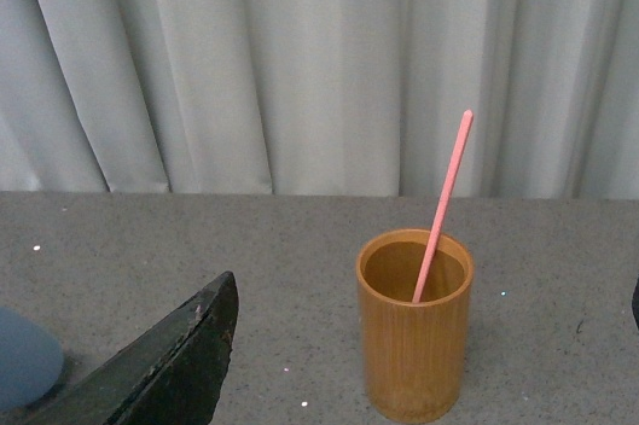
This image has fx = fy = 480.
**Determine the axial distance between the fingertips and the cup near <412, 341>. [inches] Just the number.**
5.8

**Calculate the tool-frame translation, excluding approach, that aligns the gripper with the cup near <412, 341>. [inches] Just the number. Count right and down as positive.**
[0.3, 7.3]

